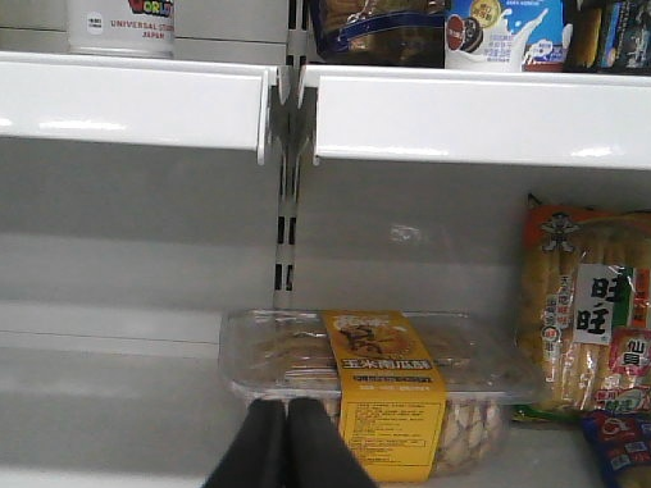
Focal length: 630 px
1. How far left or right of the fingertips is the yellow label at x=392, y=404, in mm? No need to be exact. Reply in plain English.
Roughly 76 millimetres to the right for the yellow label at x=392, y=404.
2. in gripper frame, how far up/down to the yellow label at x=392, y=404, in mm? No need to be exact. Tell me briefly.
Move 159 millimetres down.
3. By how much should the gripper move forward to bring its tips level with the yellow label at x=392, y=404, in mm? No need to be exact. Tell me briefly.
About 273 millimetres, forward only.
